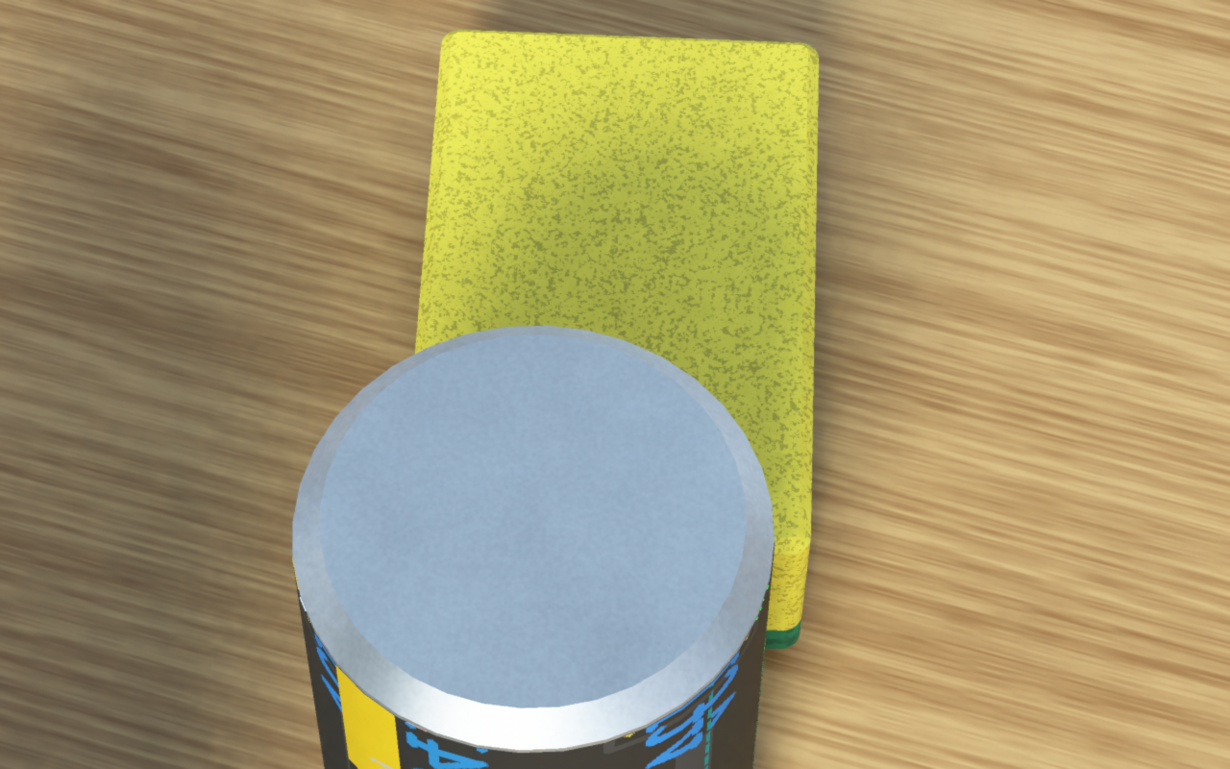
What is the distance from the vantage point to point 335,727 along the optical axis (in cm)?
49.2

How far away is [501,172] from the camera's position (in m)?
0.608

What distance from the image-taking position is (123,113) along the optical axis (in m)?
0.659

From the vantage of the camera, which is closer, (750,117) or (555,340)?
(555,340)

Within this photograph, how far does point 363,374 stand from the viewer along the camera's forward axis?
0.630 m

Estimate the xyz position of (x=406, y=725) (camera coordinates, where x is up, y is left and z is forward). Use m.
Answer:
(-0.045, 0.028, 0.466)

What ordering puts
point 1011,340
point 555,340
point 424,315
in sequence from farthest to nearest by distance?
point 1011,340
point 424,315
point 555,340

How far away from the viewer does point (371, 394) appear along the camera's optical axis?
48.7cm

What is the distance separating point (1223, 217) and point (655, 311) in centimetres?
12.1

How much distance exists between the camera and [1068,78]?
26.18 inches

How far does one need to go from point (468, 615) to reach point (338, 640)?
1.8 centimetres

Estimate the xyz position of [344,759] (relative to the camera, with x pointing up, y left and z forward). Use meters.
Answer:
(-0.053, 0.038, 0.499)

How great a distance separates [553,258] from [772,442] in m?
0.052

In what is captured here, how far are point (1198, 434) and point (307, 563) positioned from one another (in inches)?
8.26

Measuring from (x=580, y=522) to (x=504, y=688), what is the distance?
0.027 meters

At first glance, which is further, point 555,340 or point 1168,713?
point 1168,713

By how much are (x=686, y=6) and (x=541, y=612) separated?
230mm

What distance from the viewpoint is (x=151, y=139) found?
2.153 feet

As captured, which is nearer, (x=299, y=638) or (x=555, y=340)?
(x=555, y=340)

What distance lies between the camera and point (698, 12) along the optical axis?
2.206ft

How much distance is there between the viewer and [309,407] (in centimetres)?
62.7

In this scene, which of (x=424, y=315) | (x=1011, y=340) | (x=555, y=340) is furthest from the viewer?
(x=1011, y=340)

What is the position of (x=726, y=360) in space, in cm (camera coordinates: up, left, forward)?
(0.4, -1.9, 58.8)
